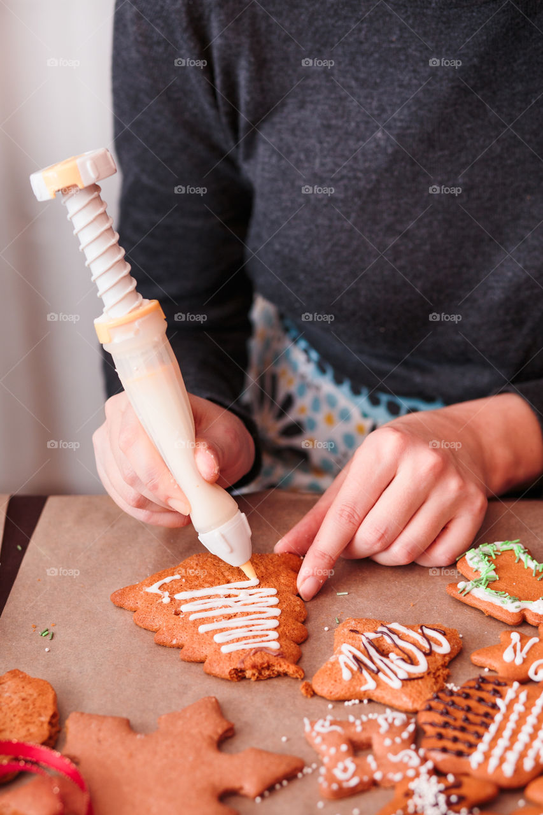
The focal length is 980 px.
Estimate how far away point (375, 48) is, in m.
0.53
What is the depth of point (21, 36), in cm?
67.2
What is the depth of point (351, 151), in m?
0.54
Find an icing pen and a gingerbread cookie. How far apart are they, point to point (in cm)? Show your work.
Icing pen: pixel (144, 354), depth ~ 41.7 cm
Gingerbread cookie: pixel (225, 614), depth ~ 45.2 cm
Difference in the image plane ~ 12.2 cm
Depth difference = 45.2 - 41.7 = 3.5 cm
Straight-line distance = sqrt(difference in the image plane**2 + depth difference**2) = sqrt(12.2**2 + 3.5**2) = 12.7 cm
